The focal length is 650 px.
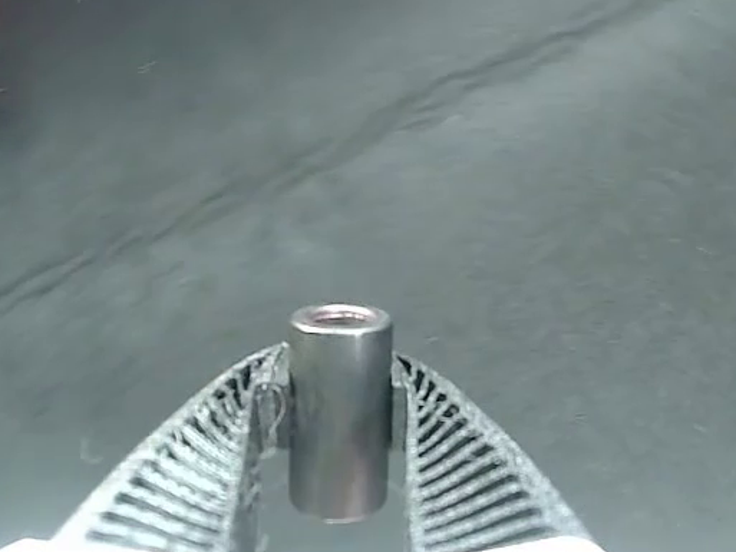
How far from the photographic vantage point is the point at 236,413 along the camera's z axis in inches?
4.29

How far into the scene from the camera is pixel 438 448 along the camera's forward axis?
0.341 ft

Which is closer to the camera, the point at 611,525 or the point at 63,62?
the point at 611,525

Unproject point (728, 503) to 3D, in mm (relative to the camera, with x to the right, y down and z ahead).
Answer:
(135, 86, 251)

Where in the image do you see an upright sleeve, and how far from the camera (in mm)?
(339, 412), 118 mm

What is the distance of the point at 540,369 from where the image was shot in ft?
0.865

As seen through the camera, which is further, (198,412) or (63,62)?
(63,62)

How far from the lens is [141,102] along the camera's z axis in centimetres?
29.3

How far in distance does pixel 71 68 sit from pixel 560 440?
0.884 feet

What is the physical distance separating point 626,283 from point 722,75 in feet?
0.365

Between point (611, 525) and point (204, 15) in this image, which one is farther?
point (204, 15)

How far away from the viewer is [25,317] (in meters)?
0.264

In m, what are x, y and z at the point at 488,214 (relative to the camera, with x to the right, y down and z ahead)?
(0.051, -0.026, 0.279)

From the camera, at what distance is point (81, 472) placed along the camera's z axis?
0.247m

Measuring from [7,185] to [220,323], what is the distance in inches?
4.50

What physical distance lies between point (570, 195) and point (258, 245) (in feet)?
0.441

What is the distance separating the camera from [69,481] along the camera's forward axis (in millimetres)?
246

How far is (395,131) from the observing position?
0.290 meters
